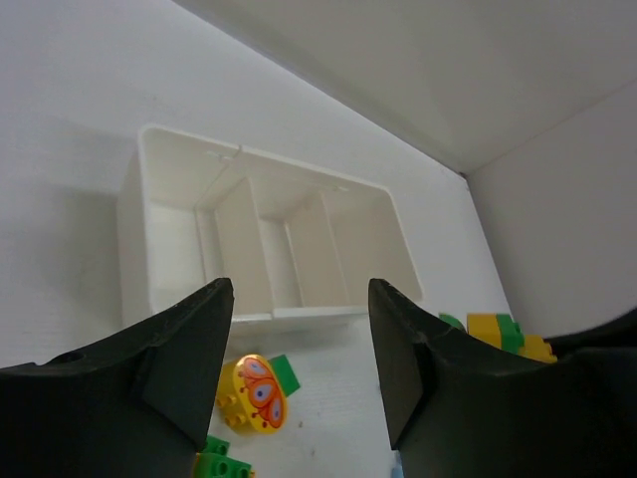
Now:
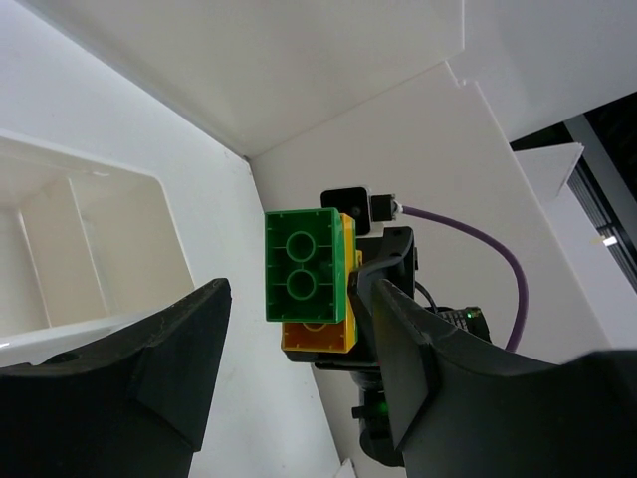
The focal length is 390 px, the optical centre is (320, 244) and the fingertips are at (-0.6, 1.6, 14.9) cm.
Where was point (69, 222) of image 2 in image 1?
[321, 229]
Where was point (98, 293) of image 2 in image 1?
[342, 284]
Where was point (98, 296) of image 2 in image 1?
[342, 288]
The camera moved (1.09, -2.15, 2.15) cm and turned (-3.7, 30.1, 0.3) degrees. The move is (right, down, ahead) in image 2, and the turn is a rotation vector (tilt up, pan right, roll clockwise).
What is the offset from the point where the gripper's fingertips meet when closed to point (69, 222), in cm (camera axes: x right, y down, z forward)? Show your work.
Same point in image 1: (321, 229)
Lens distortion: small, but the point shifts too little to triangulate reliably
Estimated depth ≈ 31.8 cm
Right of the camera ≈ -20.7 cm
Down from the camera ≈ -1.8 cm
From the fingertips = (right, down, depth) - fingertips = (-20.7, -1.8, 31.8) - (-0.6, 1.6, 14.9) = (-20.1, -3.4, 16.9) cm
If I closed now, would that point be between the fingertips? no
